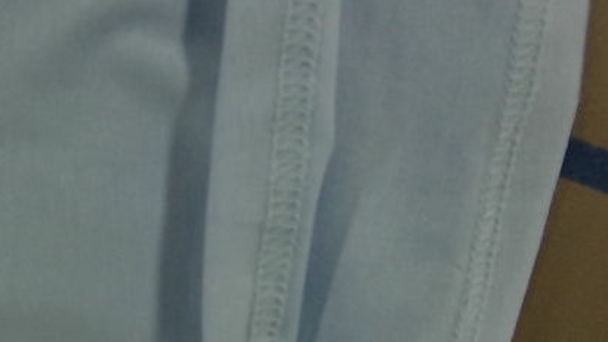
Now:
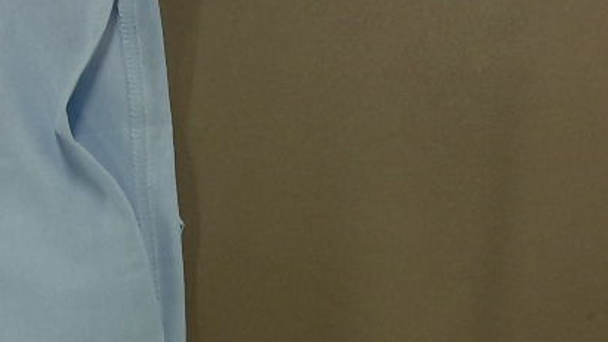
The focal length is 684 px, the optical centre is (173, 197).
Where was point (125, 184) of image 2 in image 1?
out of view
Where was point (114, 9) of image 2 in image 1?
out of view
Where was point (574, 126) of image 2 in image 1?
out of view
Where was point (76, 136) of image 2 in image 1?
out of view
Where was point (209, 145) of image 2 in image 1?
out of view
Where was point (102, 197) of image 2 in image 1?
out of view
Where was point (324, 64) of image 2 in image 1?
out of view
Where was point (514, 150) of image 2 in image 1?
out of view
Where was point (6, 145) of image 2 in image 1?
out of view
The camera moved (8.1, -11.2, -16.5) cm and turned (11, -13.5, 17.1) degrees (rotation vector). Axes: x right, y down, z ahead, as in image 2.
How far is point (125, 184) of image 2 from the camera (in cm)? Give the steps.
Same point in image 1: out of view, so can't triangulate
Depth ≈ 31.8 cm
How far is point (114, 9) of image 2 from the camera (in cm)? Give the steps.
Same point in image 1: out of view, so can't triangulate
Depth ≈ 33.4 cm
